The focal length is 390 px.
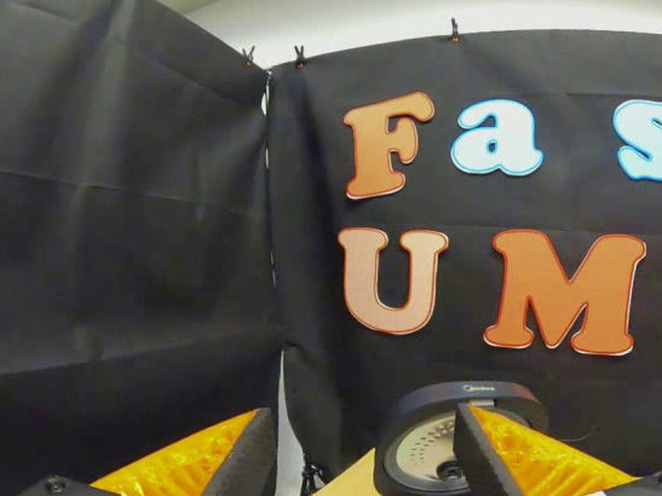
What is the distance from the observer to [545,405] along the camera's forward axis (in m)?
0.764

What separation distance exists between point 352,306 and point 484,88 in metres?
0.790

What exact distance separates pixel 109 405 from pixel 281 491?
35.90 inches

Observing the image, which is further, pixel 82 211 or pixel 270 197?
pixel 270 197

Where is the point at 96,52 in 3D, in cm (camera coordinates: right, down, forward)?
(-55.4, -50.8, 66.5)

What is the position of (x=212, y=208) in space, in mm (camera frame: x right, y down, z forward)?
(-329, -123, 1033)

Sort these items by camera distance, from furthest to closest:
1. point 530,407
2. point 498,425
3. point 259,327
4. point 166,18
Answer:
1. point 259,327
2. point 166,18
3. point 530,407
4. point 498,425

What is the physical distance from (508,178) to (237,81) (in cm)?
90.1

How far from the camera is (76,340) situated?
0.639 m

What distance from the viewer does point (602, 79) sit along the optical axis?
0.734m

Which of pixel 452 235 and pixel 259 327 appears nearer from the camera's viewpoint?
pixel 452 235

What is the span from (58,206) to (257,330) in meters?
0.713

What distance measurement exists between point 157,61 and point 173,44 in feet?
0.312

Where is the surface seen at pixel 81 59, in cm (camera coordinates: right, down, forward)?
(-56.7, -47.2, 63.4)

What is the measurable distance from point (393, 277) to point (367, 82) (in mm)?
684

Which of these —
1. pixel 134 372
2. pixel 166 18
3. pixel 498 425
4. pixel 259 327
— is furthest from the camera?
pixel 259 327

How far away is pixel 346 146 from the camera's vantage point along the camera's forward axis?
3.678 ft

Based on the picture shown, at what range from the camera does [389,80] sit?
3.496ft

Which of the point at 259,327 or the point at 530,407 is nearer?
the point at 530,407

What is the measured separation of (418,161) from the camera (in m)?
0.999

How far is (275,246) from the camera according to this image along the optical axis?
4.063ft

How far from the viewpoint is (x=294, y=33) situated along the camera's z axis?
1303 millimetres

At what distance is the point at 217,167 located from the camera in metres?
1.057
